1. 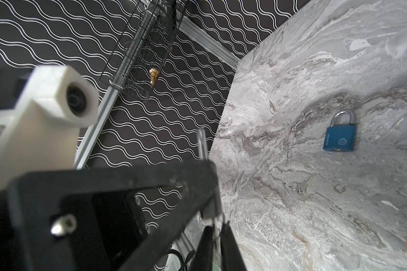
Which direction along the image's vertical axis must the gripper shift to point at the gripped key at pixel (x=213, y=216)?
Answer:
Nudge it up.
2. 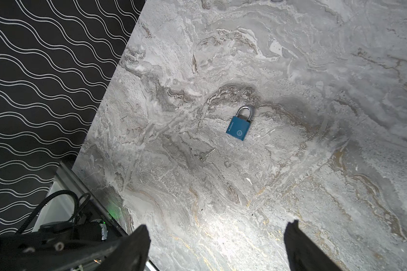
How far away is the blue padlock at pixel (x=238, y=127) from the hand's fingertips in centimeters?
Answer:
It measures 22.8 centimetres.
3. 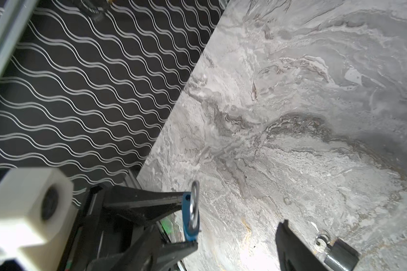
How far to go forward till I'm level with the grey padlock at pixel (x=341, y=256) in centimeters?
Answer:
6.5 centimetres ahead.
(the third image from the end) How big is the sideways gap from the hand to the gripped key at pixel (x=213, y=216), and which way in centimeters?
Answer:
Maybe 0.1 centimetres to the left.
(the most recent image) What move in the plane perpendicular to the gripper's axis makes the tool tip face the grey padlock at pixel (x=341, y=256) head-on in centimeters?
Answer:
That's 16.7 centimetres to the right and 13.9 centimetres down.
